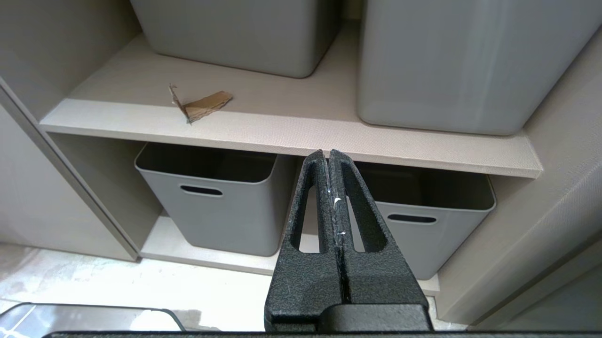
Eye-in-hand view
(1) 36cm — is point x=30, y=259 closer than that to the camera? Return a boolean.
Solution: false
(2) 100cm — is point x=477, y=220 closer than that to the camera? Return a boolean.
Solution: true
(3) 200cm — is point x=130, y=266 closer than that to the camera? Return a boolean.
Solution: true
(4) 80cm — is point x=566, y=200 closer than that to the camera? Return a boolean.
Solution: true
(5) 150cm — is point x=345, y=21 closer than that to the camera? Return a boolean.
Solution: true
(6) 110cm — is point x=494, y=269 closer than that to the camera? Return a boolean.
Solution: true
